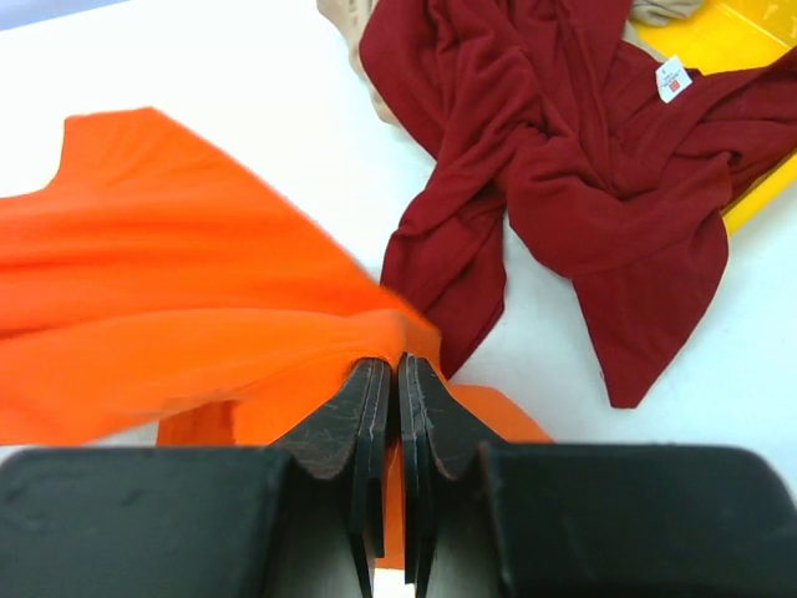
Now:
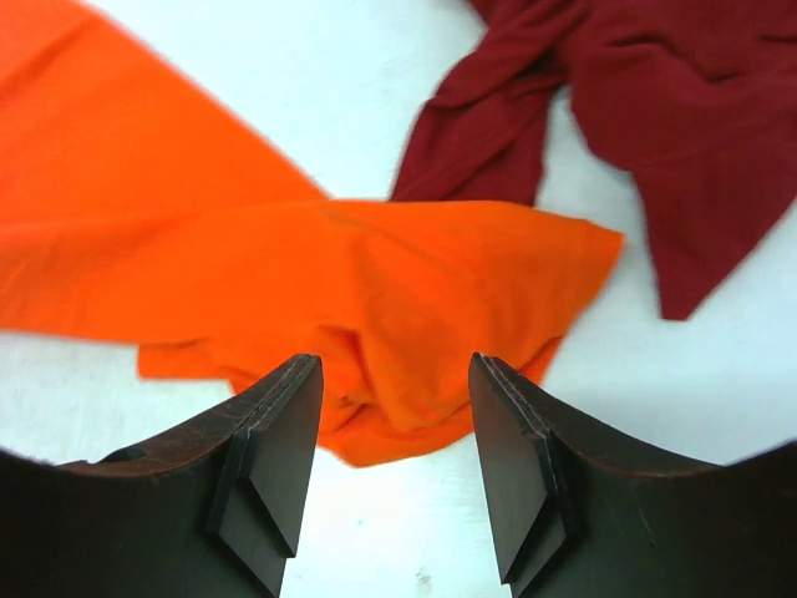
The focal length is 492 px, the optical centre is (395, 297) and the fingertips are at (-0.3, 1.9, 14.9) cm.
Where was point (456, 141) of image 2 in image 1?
[423, 262]
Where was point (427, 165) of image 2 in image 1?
[404, 286]
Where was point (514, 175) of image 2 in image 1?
[481, 284]
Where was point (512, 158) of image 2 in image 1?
[476, 270]
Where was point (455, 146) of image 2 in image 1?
[423, 266]
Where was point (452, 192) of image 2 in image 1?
[427, 305]
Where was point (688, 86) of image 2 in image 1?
[602, 212]
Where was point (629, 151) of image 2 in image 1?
[565, 262]
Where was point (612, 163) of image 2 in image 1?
[554, 271]
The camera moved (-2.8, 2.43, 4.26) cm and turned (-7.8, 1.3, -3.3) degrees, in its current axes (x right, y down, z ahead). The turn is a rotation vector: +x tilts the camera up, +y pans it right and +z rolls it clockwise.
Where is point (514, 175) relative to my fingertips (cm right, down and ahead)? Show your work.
Same point in image 1: (481, 284)
Lens distortion: small
Without the rotation = (481, 284) rotated by (7.8, -1.3, 3.3) degrees = (473, 221)
Parallax in y = 221 - 175 = 46 px
Pixels from centre = 221 - 297 = -76 px
Depth = (focal length × move down - pixels from centre × move ahead) / parallax = (492 × 2.43 - (-76) × 4.26) / 46 = (1195.56 - (-323.76)) / 46 = 1519.32 / 46 = 33.0 cm
Right of the camera = (x - centre x) × depth / focal length = (514 - 395) × 33.0 / 492 = 8.0 cm
Down from the camera = (y - centre y) × depth / focal length = (175 - 297) × 33.0 / 492 = -8.2 cm
Offset = (right, down, depth) - fingertips = (8.0, -8.2, 33.0) - (-0.3, 1.9, 14.9) = (8.3, -10.1, 18.1) cm
Between the fingers? no
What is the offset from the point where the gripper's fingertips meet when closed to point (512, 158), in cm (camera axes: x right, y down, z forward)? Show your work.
Same point in image 1: (476, 270)
Lens distortion: small
Without the rotation = (476, 270) rotated by (7.8, -1.3, 3.3) degrees = (469, 207)
Parallax in y = 207 - 158 = 49 px
Pixels from centre = 207 - 297 = -90 px
Depth = (focal length × move down - pixels from centre × move ahead) / parallax = (492 × 2.43 - (-90) × 4.26) / 49 = (1195.56 - (-383.4)) / 49 = 1578.96 / 49 = 32.2 cm
Right of the camera = (x - centre x) × depth / focal length = (512 - 395) × 32.2 / 492 = 7.7 cm
Down from the camera = (y - centre y) × depth / focal length = (158 - 297) × 32.2 / 492 = -9.1 cm
Offset = (right, down, depth) - fingertips = (7.7, -9.1, 32.2) - (-0.3, 1.9, 14.9) = (8.0, -11.0, 17.3) cm
Between the fingers? no
